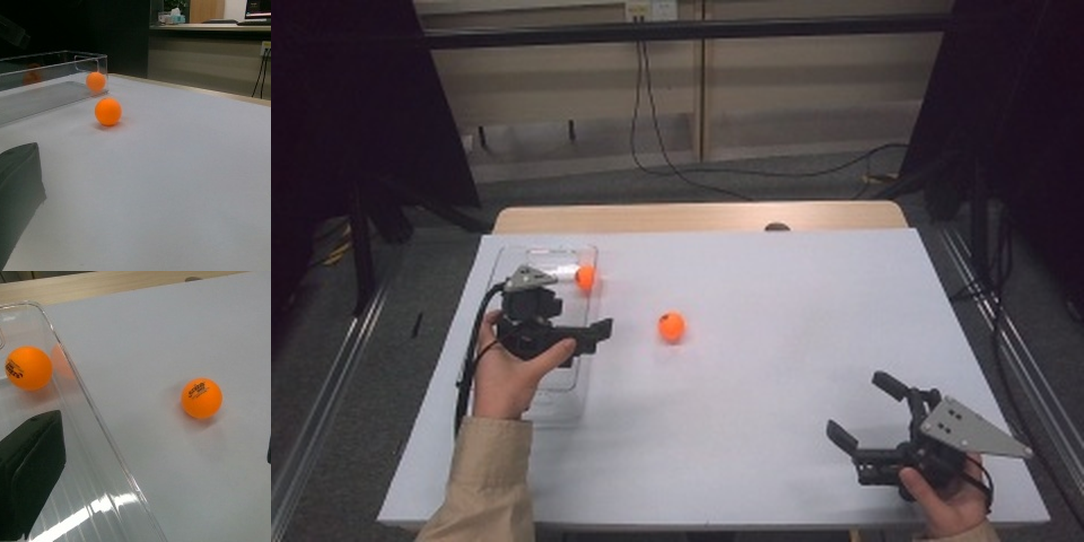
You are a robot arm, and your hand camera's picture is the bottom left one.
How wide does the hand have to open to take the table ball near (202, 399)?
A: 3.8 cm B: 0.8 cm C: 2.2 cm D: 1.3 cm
A

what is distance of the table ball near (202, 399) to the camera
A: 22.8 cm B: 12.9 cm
A

